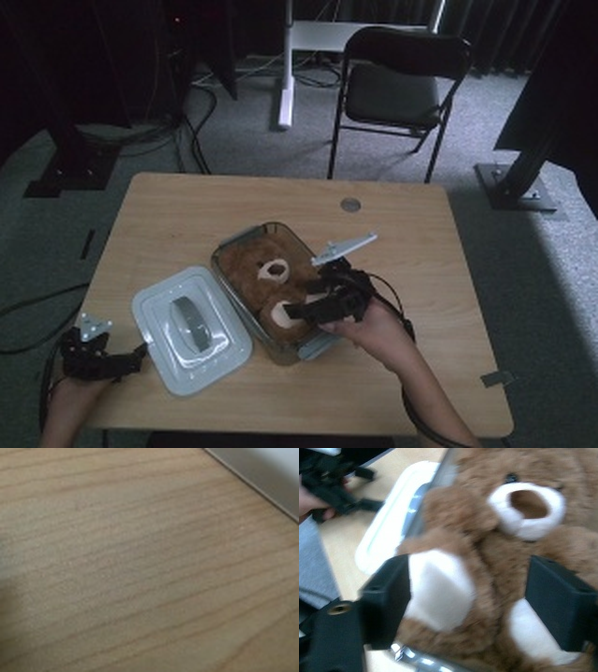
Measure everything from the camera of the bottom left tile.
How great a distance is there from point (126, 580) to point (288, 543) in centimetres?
4.3

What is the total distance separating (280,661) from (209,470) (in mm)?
53

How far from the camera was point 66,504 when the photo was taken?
112mm

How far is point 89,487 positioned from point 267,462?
0.159ft

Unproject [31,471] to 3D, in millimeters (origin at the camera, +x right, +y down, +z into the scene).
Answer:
(-33, -25, 115)

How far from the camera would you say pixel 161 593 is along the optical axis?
10.4cm

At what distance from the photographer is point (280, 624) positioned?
0.334ft

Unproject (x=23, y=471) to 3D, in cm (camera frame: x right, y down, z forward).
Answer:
(-3.5, -2.5, 11.5)

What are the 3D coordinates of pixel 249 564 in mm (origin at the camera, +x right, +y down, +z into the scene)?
(25, 1, 107)

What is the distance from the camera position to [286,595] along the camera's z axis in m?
0.10

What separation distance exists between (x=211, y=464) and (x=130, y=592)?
0.04m

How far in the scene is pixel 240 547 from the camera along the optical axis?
0.11 meters

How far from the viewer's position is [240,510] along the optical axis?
112 millimetres

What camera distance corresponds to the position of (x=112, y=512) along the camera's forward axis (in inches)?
4.38

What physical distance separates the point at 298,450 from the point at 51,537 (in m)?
0.07

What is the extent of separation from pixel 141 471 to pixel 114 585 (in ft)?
0.11

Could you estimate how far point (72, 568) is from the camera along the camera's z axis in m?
0.11

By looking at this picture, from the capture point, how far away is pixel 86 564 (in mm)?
106
